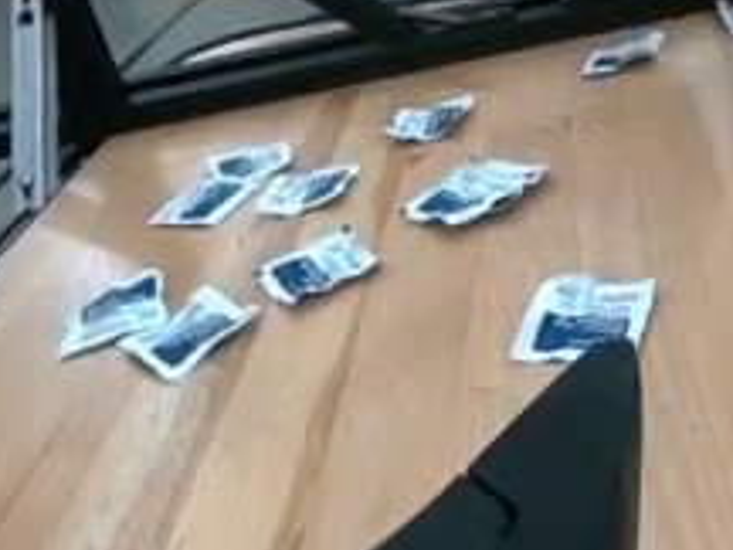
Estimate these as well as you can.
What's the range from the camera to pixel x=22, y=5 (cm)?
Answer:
75.0 cm
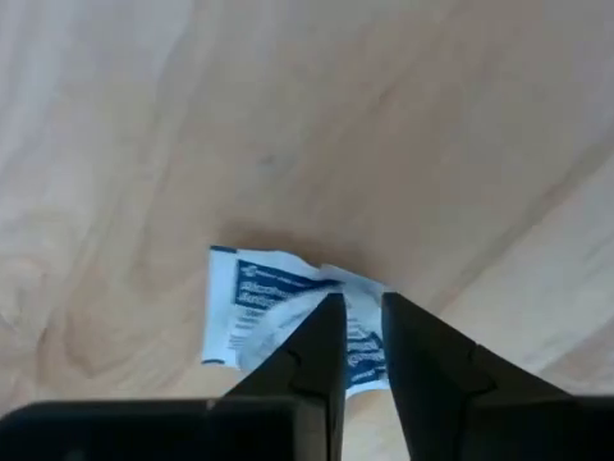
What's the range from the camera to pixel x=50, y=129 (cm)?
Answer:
10.7 cm
